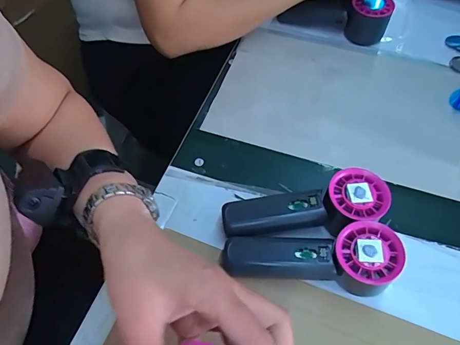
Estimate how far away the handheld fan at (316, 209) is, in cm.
37.7
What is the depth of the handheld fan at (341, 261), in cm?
35.2
